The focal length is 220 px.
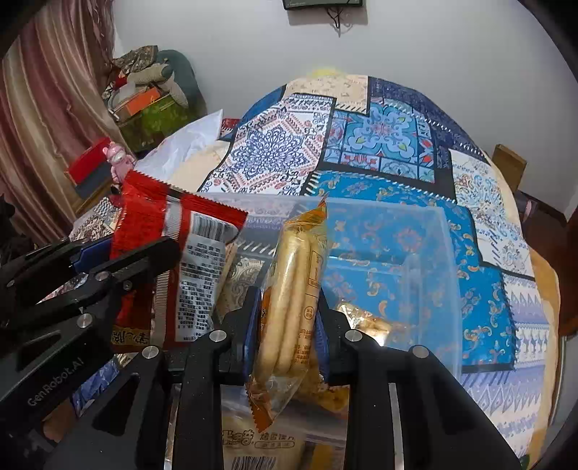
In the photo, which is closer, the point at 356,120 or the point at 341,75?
the point at 356,120

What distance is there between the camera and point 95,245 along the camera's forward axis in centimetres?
9.5

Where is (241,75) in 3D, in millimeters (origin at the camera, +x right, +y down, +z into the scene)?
(-258, -1039, 1121)

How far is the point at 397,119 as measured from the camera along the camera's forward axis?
1.094 ft

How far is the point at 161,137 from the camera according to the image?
0.973m

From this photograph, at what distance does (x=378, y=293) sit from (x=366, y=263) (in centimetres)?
3.4

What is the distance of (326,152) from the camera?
0.350 meters

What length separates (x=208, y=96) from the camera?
1.307m

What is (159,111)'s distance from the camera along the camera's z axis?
111.5cm

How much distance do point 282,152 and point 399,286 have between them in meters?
0.286

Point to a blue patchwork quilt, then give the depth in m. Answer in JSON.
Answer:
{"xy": [379, 137], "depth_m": 0.332}

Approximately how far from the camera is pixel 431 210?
0.140 m

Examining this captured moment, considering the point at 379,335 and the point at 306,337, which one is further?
the point at 379,335

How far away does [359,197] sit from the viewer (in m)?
0.252

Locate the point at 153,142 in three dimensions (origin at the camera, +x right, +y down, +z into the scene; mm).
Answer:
(-848, -638, 1190)

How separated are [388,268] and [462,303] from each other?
0.086 meters

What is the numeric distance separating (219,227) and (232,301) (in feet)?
0.286

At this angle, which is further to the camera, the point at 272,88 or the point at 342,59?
the point at 272,88
